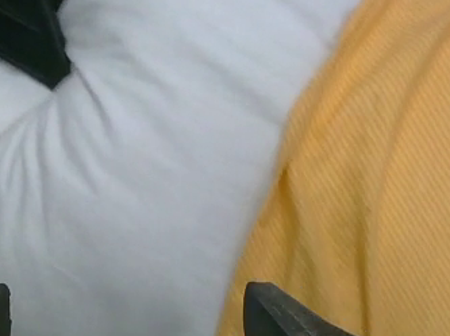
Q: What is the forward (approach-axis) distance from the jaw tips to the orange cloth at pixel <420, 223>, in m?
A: 0.039 metres.
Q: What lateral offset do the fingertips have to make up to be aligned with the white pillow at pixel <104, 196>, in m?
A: 0.012 metres left.
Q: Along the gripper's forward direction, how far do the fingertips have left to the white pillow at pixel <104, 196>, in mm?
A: 77 millimetres.
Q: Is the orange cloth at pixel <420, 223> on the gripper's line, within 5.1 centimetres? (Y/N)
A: N.
